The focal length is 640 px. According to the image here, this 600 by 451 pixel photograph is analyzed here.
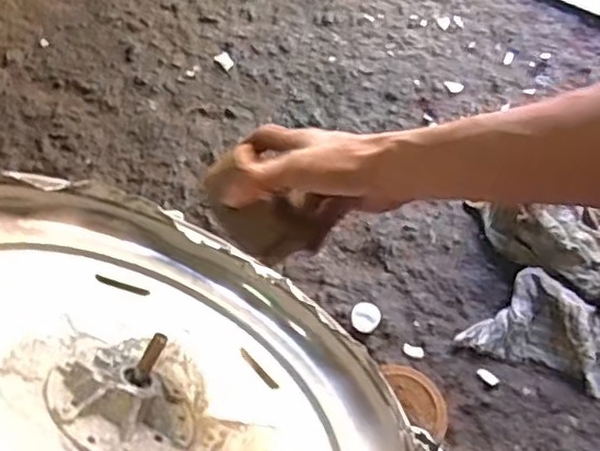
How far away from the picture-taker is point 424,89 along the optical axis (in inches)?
36.40

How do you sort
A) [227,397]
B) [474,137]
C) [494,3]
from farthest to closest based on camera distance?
1. [494,3]
2. [227,397]
3. [474,137]

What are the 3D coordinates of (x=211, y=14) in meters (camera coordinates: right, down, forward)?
(-0.135, -0.323, 0.985)

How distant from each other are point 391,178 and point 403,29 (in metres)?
0.590

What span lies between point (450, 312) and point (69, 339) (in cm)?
42.6

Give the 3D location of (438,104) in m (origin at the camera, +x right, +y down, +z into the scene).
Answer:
(0.195, -0.170, 0.913)

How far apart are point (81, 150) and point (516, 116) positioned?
2.036ft

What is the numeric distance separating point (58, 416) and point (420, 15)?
80.4 centimetres

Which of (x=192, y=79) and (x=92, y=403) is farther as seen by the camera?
(x=192, y=79)

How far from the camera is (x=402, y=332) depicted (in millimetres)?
733

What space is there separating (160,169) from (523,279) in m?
0.472

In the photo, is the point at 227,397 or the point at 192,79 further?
the point at 192,79

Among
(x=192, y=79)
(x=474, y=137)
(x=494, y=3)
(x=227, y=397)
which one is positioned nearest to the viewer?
(x=474, y=137)

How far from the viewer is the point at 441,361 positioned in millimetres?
716

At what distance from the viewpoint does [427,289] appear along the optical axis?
0.763 meters

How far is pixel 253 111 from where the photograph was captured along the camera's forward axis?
0.901 meters

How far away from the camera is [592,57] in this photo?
96.0 cm

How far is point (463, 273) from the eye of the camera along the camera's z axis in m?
0.771

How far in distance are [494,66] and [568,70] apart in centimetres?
10.8

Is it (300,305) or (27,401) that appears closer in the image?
(27,401)

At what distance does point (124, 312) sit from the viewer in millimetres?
601

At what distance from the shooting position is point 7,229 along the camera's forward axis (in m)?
0.568

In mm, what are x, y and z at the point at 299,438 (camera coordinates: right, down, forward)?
(-1, 184, 556)
